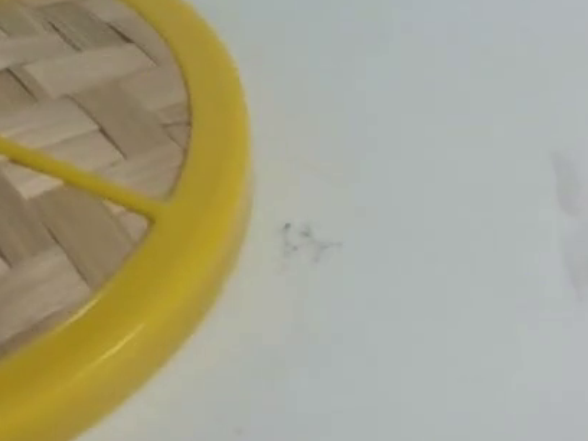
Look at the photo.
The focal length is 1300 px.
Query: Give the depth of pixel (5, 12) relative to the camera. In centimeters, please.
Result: 34.6
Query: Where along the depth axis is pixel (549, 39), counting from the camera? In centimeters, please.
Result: 37.9
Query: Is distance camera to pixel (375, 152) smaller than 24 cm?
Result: no
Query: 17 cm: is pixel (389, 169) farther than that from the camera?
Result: yes
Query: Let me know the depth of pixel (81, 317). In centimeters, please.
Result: 27.5
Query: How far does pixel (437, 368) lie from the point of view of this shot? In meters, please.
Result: 0.295
